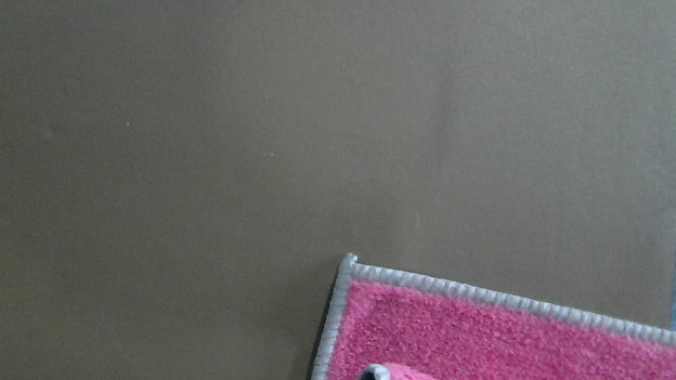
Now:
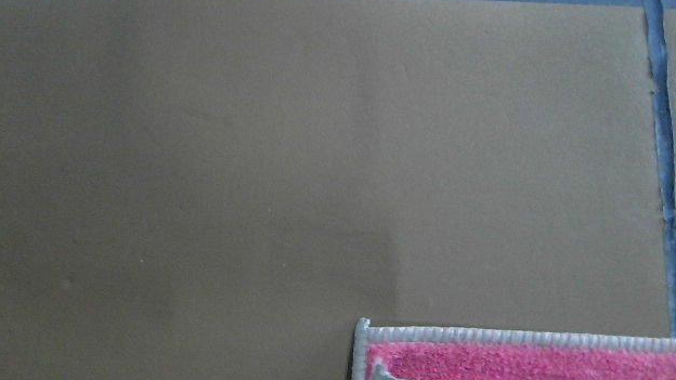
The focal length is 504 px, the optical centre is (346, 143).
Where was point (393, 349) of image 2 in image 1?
[377, 290]
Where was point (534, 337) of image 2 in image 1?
[531, 305]
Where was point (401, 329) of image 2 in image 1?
[388, 271]
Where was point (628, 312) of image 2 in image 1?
[640, 298]
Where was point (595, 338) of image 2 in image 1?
[598, 318]
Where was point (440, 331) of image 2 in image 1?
[430, 281]
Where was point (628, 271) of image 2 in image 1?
[647, 254]
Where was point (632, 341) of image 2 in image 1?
[638, 328]
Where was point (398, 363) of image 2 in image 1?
[379, 306]
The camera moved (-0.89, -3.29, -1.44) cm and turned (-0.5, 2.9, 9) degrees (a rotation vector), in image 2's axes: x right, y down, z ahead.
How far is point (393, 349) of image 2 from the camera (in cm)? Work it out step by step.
Match in image 1: (377, 290)
Lens distortion: small
Without the rotation = (377, 290) rotated by (0.5, -2.9, -9) degrees = (374, 280)
Shift in y = 280 - 349 = -69 px
Pixels from centre = 280 - 143 = 137 px
Depth = (focal length * move down - pixels from centre * move ahead) / shift = (504 * (-3.29) - 137 * (-1.44)) / (-69) = (-1658.16 - (-197.28)) / (-69) = -1460.88 / (-69) = 21.2 cm
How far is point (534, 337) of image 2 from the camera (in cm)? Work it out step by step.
Match in image 1: (531, 305)
Lens distortion: small
Without the rotation = (531, 305) rotated by (0.5, -2.9, -9) degrees = (524, 269)
Shift in y = 269 - 337 = -68 px
Pixels from centre = 269 - 143 = 126 px
Depth = (focal length * move down - pixels from centre * move ahead) / shift = (504 * (-3.29) - 126 * (-1.44)) / (-68) = (-1658.16 - (-181.44)) / (-68) = -1476.72 / (-68) = 21.7 cm
